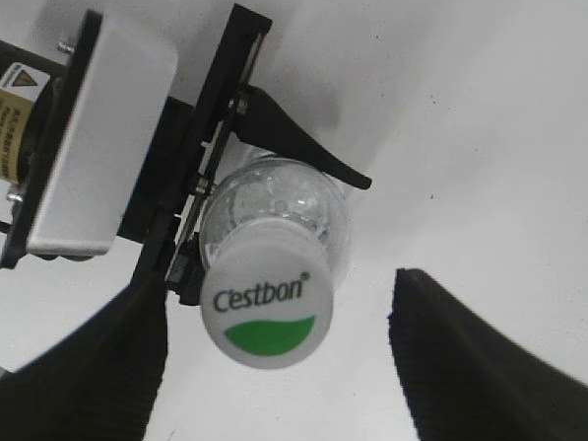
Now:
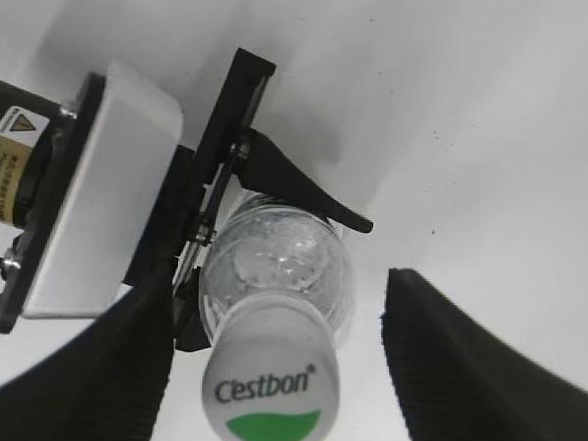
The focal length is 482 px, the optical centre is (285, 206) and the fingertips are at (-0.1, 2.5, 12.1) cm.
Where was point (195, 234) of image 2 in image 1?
[195, 186]
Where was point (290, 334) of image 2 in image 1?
[285, 246]
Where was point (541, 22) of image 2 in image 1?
out of view
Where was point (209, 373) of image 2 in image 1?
[207, 285]
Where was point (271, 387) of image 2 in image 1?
[267, 295]
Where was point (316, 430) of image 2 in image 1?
[310, 337]
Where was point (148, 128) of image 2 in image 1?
[144, 62]
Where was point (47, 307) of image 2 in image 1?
[50, 239]
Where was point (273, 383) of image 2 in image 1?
[269, 291]
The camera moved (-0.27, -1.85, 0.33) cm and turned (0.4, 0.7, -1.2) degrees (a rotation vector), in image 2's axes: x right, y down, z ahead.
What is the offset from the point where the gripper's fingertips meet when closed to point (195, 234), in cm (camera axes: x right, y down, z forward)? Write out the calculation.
In image 1: (195, 186)
Lens distortion: small
Without the rotation = (195, 186) rotated by (-0.4, -0.7, 1.2) degrees = (189, 187)
Disparity in y = 187 - 234 = -47 px
Pixels from centre = 187 - 206 = -19 px
Depth = (focal length * move down - pixels from centre * move ahead) / disparity = (482 * (-1.85) - (-19) * 0.33) / (-47) = (-891.7 - (-6.27)) / (-47) = -885.43 / (-47) = 18.8 cm
Right of the camera = (x - centre x) * depth / focal length = (195 - 285) * 18.8 / 482 = -3.5 cm
Down from the camera = (y - centre y) * depth / focal length = (234 - 206) * 18.8 / 482 = 1.1 cm
From the fingertips = (right, down, depth) - fingertips = (-3.5, 1.1, 18.8) - (-0.1, 2.5, 12.1) = (-3.4, -1.4, 6.7) cm
Between the fingers? no
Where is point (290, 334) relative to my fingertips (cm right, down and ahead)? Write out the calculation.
In image 1: (285, 246)
Lens distortion: small
Without the rotation = (285, 246) rotated by (-0.4, -0.7, 1.2) degrees = (278, 249)
Disparity in y = 249 - 334 = -85 px
Pixels from centre = 249 - 206 = 43 px
Depth = (focal length * move down - pixels from centre * move ahead) / disparity = (482 * (-1.85) - 43 * 0.33) / (-85) = (-891.7 - 14.19) / (-85) = -905.89 / (-85) = 10.7 cm
Right of the camera = (x - centre x) * depth / focal length = (290 - 285) * 10.7 / 482 = 0.1 cm
Down from the camera = (y - centre y) * depth / focal length = (334 - 206) * 10.7 / 482 = 2.8 cm
From the fingertips = (right, down, depth) - fingertips = (0.1, 2.8, 10.7) - (-0.1, 2.5, 12.1) = (0.2, 0.3, -1.4) cm
Between the fingers? yes
